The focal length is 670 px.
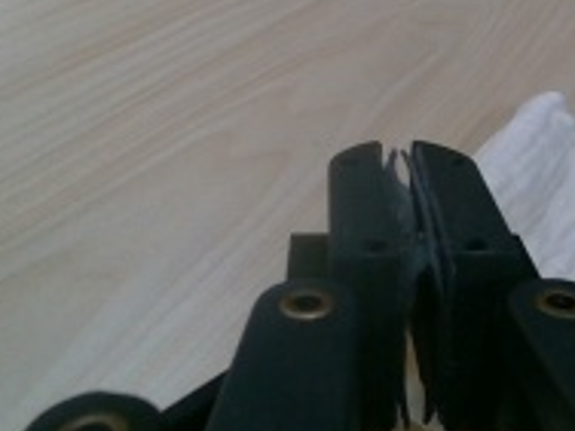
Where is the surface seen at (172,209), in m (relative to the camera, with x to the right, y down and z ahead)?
(-0.039, -0.002, 0.234)

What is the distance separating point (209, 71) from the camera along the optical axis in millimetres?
275

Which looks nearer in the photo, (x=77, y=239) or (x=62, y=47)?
(x=77, y=239)

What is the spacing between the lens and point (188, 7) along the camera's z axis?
0.294m

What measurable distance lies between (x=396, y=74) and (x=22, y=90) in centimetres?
15.9

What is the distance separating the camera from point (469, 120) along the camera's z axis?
0.297m

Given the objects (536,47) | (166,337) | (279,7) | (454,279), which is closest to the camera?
(454,279)

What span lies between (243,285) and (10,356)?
71mm

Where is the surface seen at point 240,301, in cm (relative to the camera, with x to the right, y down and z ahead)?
(-1.5, 2.7, 22.0)

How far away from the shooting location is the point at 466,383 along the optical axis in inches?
3.20

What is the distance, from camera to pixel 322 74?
291 mm

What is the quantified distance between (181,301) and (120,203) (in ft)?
0.136

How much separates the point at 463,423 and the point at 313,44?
241mm

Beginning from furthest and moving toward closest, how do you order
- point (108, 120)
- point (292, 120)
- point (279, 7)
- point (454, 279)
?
1. point (279, 7)
2. point (292, 120)
3. point (108, 120)
4. point (454, 279)

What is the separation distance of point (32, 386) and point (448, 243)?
149mm

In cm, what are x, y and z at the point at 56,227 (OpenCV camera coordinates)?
(-7.4, 0.4, 22.0)

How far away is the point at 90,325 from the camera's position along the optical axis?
20.5cm

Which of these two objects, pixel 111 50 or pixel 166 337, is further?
pixel 111 50

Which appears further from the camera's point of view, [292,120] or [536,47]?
[536,47]

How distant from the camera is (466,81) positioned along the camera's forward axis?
1.024 ft

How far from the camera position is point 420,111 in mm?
293

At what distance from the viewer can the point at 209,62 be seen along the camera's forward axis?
278mm

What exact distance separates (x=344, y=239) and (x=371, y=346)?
0.044 ft
